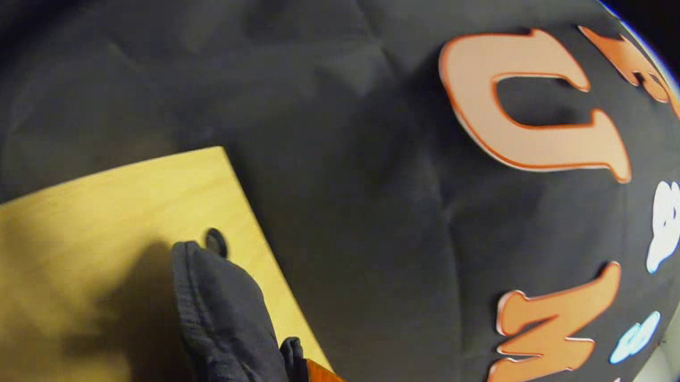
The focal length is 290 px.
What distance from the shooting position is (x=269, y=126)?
515 mm

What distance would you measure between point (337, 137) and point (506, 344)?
1.948ft

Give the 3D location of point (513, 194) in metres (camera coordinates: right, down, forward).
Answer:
(0.290, -0.008, 0.416)

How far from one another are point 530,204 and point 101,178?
23.63 inches

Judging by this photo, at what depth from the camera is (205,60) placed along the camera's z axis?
43.9cm

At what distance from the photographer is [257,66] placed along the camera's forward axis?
0.469 m

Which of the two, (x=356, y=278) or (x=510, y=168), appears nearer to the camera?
(x=510, y=168)

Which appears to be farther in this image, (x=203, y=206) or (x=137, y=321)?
(x=203, y=206)

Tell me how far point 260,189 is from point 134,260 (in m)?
0.330

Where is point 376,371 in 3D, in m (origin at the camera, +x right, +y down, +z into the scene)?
(0.113, 0.497, 0.573)

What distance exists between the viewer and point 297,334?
540 millimetres

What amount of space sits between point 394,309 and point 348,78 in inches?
19.89

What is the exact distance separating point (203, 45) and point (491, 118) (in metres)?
0.503

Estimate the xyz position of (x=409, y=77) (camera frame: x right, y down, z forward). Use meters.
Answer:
(0.128, -0.231, 0.460)

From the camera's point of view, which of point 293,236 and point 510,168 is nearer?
point 510,168

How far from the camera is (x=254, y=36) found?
432 mm

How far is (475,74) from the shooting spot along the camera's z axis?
1.374 ft

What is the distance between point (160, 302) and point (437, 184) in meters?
0.446

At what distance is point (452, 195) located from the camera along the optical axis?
456 millimetres

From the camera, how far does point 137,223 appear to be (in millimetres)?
258

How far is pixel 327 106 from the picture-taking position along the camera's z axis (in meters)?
0.494
